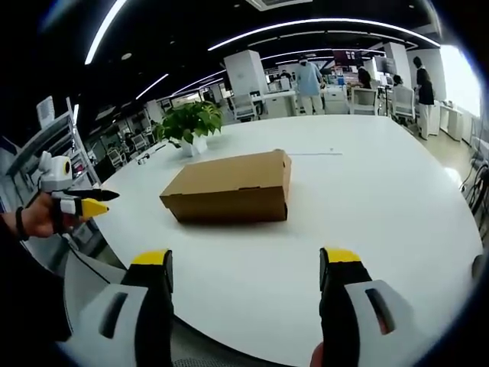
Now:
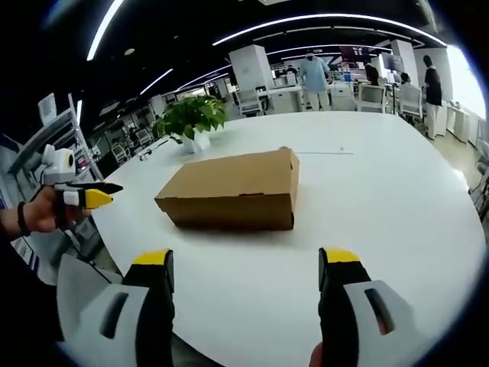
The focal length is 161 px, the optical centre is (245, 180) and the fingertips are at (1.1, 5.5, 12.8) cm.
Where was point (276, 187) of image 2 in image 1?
[271, 181]
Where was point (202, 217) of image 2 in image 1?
[203, 212]
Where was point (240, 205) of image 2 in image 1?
[238, 199]
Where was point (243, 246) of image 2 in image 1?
[241, 237]
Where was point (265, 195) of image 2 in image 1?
[261, 188]
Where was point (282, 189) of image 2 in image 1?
[276, 183]
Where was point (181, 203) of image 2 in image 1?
[183, 200]
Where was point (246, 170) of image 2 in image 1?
[244, 168]
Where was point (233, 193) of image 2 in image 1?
[233, 188]
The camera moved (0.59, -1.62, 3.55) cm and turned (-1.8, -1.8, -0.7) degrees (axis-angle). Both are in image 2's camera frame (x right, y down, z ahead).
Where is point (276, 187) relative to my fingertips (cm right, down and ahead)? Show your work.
Same point in image 1: (271, 181)
Lens distortion: too large to triangulate
Depth by eye ≈ 24.8 cm
Right of the camera = (x − centre x) × depth ÷ focal length = (276 − 245) × 24.8 ÷ 161 = 4.8 cm
Down from the camera = (y − centre y) × depth ÷ focal length = (187 − 180) × 24.8 ÷ 161 = 1.1 cm
Offset = (right, down, depth) − fingertips = (4.8, 1.1, 24.8) − (1.1, 5.5, 12.8) = (3.7, -4.4, 12.0) cm
Between the fingers? no
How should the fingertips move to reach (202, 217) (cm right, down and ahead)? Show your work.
Same point in image 1: (203, 212)
Lens distortion: small
Without the rotation = (203, 212) rotated by (1.8, 1.8, 0.7) degrees = (208, 206)
Parallax in y = 206 − 217 = -11 px
Pixels from centre = 206 − 180 = 26 px
Depth = (focal length × move down − pixels from centre × move ahead) ÷ parallax = (161 × (-1.62) − 26 × 3.55) ÷ (-11) = (-260.82 − 92.3) ÷ (-11) = -353.12 ÷ (-11) = 32.1 cm
Right of the camera ≈ -9.0 cm
Down from the camera ≈ 7.7 cm
Offset = (right, down, depth) − fingertips = (-9.0, 7.7, 32.1) − (1.1, 5.5, 12.8) = (-10.1, 2.2, 19.3) cm
Between the fingers? no
